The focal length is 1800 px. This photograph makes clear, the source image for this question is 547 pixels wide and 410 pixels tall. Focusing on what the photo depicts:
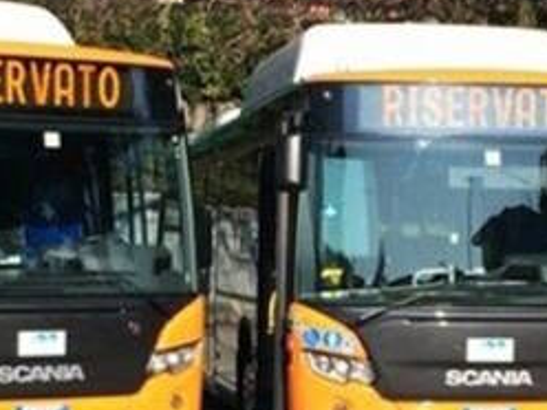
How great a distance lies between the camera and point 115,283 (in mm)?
11656

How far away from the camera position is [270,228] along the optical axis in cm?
1345

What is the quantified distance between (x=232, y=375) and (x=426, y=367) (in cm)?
367

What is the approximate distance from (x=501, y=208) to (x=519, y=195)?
0.16 m

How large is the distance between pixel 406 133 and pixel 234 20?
1316 cm

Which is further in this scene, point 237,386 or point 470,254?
point 237,386

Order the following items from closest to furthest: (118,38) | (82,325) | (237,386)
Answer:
1. (82,325)
2. (237,386)
3. (118,38)

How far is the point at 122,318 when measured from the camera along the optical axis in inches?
456

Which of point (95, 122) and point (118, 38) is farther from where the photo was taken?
point (118, 38)

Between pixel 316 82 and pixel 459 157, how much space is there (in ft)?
3.64

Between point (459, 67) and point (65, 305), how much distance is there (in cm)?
343

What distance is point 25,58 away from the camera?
37.9ft

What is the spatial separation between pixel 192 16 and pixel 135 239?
22.3m

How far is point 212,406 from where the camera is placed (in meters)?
18.2

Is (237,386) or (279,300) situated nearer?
(279,300)

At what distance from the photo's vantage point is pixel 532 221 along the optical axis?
12.4m

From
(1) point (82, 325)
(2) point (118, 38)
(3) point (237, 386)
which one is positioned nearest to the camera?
(1) point (82, 325)

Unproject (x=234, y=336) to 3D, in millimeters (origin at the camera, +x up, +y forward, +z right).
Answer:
(-1111, 15266, -327)

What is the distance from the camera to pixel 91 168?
1174 cm

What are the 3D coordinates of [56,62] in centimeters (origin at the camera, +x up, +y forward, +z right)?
(93, 1166, -141)

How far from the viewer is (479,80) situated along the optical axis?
41.2 feet

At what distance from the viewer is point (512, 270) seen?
40.4 ft

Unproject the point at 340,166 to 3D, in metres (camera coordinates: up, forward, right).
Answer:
(0.26, 12.34, 0.46)
